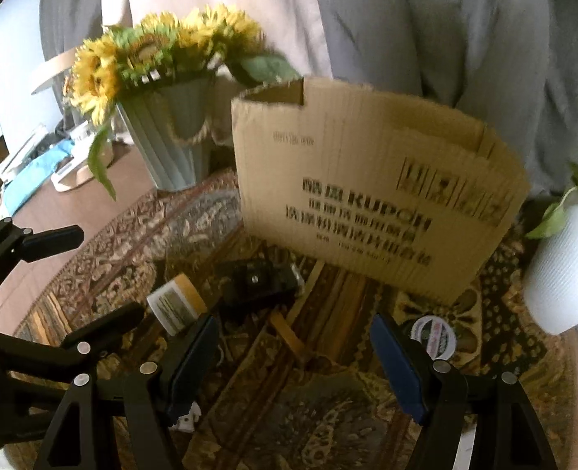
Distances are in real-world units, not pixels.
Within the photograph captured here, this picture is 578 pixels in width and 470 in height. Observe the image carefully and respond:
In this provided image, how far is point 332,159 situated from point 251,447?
0.692 ft

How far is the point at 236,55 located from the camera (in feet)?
0.922

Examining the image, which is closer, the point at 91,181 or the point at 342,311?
the point at 342,311

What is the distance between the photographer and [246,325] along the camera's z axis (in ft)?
0.671

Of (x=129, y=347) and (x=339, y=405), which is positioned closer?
(x=339, y=405)

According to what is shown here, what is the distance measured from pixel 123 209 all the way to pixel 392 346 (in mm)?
387

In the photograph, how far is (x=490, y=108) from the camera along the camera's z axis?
7.71 inches

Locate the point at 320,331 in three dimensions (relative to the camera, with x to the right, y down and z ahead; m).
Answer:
(0.026, 0.080, 0.201)

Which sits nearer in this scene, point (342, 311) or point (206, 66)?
point (342, 311)

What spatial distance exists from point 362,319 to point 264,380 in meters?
0.099

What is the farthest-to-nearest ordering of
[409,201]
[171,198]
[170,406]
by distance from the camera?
[171,198], [409,201], [170,406]

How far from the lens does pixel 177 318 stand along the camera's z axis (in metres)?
0.178

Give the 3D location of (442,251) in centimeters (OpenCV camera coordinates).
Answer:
(12.0, 1.2, 17.4)

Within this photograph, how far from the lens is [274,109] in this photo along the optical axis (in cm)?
16.7

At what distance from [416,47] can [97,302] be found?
465 mm

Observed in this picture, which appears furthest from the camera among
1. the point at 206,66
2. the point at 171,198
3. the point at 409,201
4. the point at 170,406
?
the point at 171,198

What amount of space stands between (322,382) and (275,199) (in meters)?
0.157

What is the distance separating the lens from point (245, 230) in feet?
0.950

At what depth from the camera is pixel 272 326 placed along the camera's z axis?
0.668ft

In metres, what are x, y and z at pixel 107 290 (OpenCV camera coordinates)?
(-0.197, 0.057, 0.222)

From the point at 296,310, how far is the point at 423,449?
0.182m

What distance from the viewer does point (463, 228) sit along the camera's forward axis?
0.152 metres

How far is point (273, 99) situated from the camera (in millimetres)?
230
